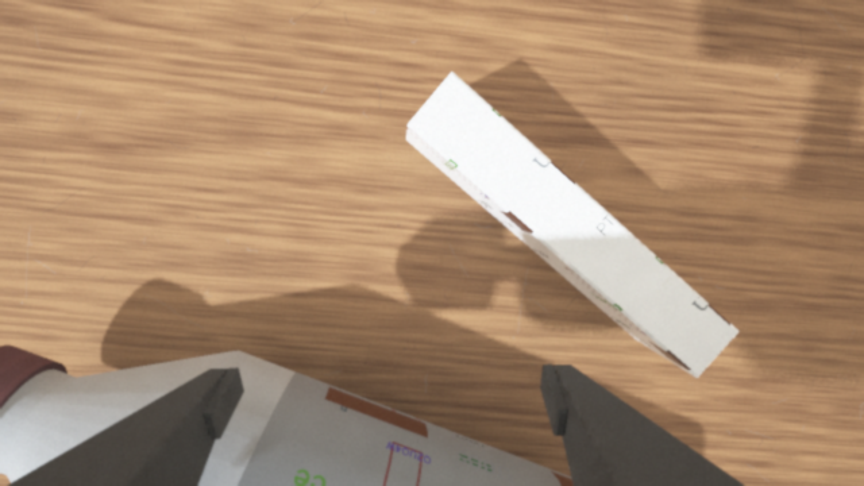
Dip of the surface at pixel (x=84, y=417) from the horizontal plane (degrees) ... 54
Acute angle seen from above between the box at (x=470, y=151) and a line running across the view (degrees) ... 41
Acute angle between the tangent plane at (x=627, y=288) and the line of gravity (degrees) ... 90
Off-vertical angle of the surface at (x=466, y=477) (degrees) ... 20
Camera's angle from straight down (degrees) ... 7
